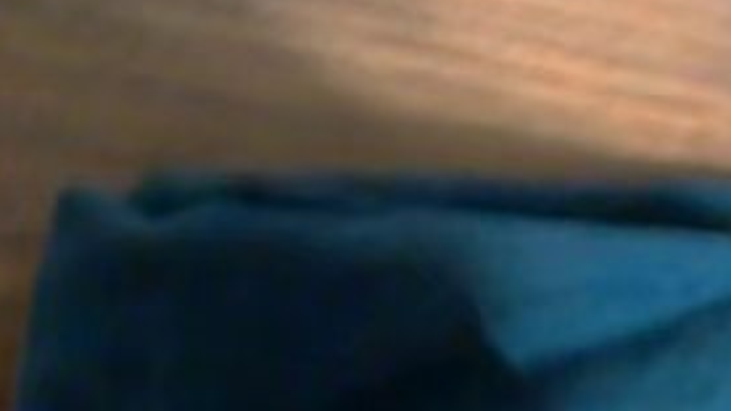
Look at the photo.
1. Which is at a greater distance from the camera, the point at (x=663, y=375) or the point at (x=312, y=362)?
the point at (x=663, y=375)
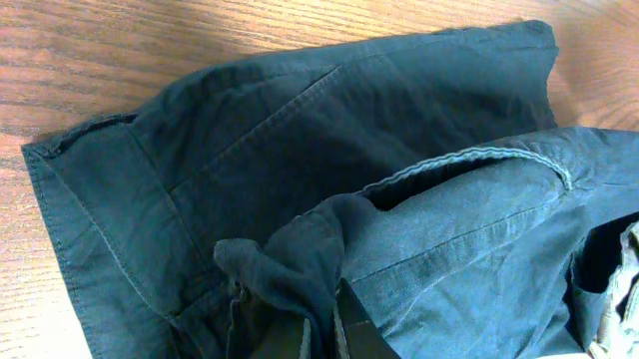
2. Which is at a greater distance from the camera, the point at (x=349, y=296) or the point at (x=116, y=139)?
the point at (x=116, y=139)
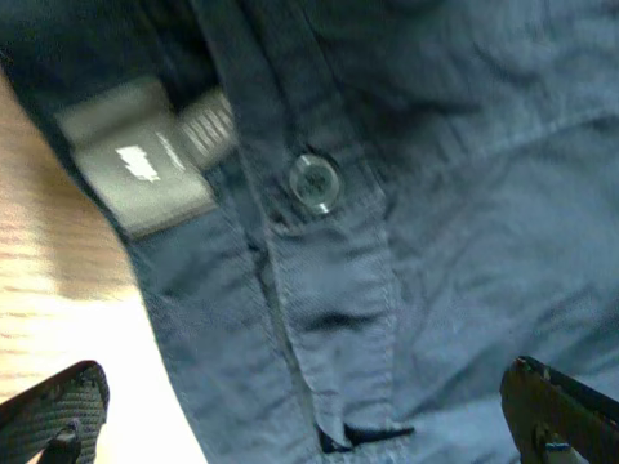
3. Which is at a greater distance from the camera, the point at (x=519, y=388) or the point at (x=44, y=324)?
the point at (x=44, y=324)
